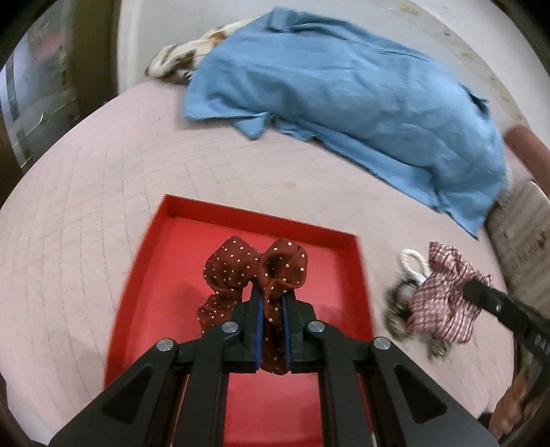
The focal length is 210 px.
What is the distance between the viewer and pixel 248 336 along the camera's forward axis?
0.074 meters

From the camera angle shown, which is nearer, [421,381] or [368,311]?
[421,381]

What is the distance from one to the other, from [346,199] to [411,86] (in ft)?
1.183

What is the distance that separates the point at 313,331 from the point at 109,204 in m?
0.291

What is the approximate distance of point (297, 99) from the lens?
387 mm

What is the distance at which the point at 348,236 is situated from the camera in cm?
25.1

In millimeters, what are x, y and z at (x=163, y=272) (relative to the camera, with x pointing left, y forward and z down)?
(113, 193, 42)

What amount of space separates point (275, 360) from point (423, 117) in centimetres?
54.9

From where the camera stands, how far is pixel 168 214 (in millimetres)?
224

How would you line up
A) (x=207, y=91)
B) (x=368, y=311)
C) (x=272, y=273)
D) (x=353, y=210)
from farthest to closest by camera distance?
(x=207, y=91), (x=353, y=210), (x=368, y=311), (x=272, y=273)

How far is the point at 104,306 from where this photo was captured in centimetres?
15.3

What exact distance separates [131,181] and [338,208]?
324mm

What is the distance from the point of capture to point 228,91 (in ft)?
1.264

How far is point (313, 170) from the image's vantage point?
37.3cm

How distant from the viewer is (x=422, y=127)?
363 mm

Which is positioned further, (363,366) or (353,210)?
(353,210)

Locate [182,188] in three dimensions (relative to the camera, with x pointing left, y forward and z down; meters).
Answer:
(0.125, 0.269, -0.058)

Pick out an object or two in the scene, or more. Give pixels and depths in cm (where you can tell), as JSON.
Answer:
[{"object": "blue cloth", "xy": [344, 93], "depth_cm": 36.7}, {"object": "cushion", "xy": [523, 227]}, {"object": "dark red polka-dot scrunchie", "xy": [241, 272], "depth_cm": 11.2}, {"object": "patterned fabric", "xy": [182, 58]}, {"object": "pink bed", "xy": [103, 172], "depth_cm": 24.9}, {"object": "red tray", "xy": [165, 248], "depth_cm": 20.8}]
